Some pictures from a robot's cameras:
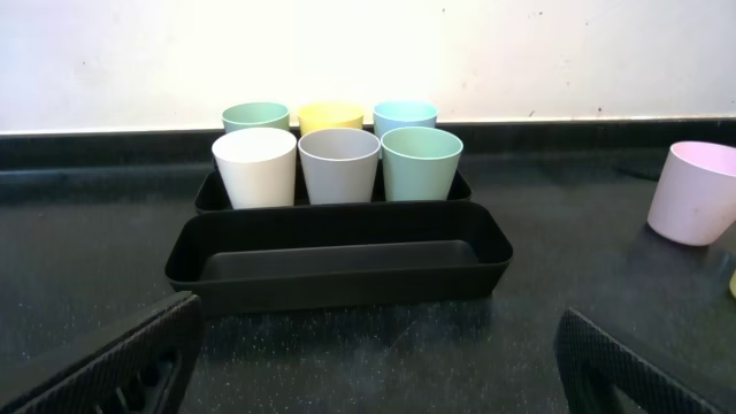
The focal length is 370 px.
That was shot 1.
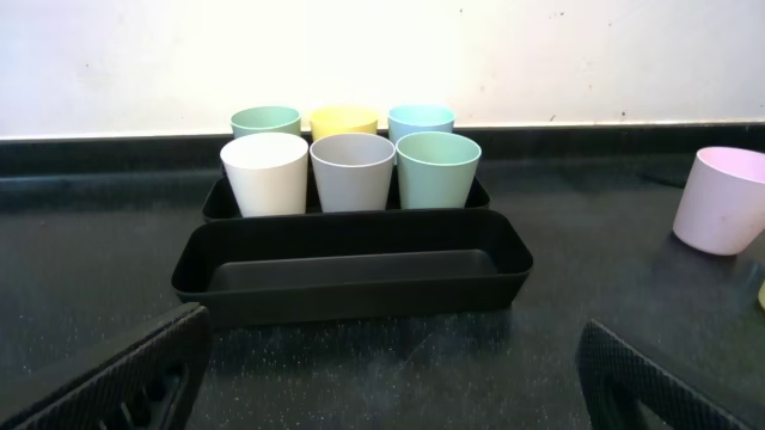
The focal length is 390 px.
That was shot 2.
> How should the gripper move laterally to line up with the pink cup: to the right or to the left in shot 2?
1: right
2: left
1
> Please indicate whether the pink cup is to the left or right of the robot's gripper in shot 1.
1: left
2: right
2
